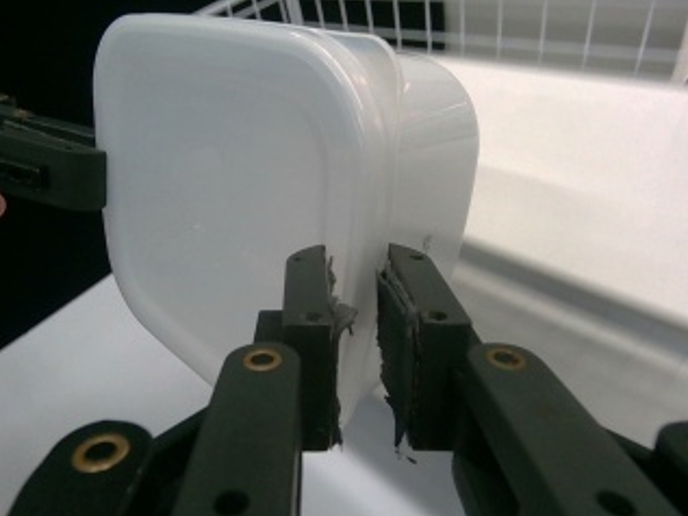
estimated 3D distance, the spot at pixel (239,46) to the container at (278,183): 3.7 cm
nearest pick (the spot at pixel (16,387), the container at (278,183)): the container at (278,183)
the spot at pixel (278,220) z distance from camera: 14.0 cm
distance from the spot at pixel (361,204) to the spot at pixel (16,387): 48.0 cm
